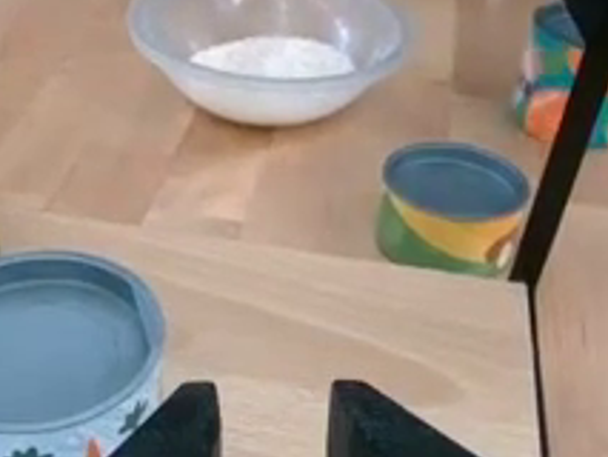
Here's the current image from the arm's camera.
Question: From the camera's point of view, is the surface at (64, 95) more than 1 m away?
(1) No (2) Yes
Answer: 1

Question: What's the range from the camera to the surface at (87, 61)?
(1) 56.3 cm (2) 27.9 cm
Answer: 1

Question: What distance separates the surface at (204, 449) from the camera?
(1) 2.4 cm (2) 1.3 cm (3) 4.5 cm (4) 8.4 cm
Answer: 4

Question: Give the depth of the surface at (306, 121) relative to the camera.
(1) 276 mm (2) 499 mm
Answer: 2

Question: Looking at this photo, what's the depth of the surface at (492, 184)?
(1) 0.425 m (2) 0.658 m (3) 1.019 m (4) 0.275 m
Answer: 1

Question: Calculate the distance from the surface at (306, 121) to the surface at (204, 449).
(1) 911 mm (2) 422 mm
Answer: 2

